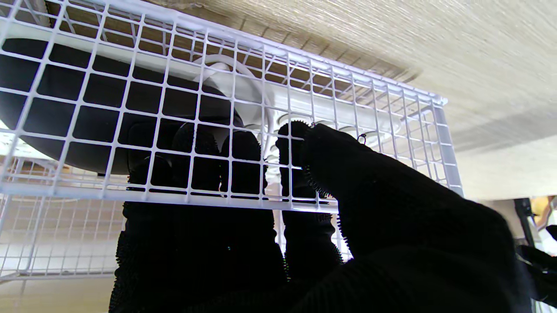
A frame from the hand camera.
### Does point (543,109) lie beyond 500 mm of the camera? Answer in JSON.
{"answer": false}

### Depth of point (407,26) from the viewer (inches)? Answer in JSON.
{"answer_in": 5.0}

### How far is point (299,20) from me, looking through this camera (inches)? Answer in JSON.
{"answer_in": 5.0}

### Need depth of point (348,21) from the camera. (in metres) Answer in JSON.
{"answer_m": 0.125}

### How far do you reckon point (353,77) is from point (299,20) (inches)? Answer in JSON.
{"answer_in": 2.0}

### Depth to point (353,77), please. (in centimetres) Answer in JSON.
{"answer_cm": 15.2}

